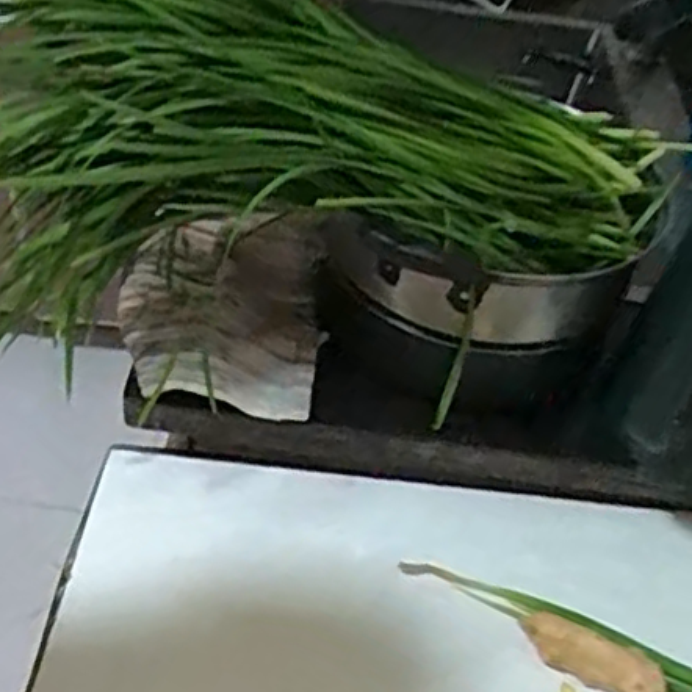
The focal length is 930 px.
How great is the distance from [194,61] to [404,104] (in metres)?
0.147

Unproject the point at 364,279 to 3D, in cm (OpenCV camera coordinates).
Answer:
(1.2, -4.6, 64.6)

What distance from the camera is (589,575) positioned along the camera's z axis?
2.189 ft

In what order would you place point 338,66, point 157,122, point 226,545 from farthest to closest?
1. point 226,545
2. point 338,66
3. point 157,122

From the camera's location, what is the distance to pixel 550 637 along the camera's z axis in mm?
598

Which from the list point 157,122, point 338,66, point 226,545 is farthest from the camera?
point 226,545

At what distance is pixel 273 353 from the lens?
0.696 m

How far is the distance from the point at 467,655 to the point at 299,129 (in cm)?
35.3

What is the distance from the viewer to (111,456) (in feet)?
2.316

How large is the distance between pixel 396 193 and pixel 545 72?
0.344 metres

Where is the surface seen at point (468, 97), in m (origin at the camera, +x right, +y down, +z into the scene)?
(0.082, -0.166, 0.639)

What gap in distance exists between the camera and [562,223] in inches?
25.60

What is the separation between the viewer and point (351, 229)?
1.880 feet

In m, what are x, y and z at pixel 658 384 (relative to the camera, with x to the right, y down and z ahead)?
(0.208, 0.026, 0.637)

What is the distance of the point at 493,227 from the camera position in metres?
0.602

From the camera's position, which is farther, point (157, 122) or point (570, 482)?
point (570, 482)

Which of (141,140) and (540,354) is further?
(540,354)

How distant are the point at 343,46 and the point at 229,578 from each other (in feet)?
1.214

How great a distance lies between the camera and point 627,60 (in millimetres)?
1124

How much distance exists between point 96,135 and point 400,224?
0.188 meters

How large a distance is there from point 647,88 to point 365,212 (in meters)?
0.708

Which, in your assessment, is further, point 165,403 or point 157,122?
point 165,403

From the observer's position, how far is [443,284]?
0.605 m
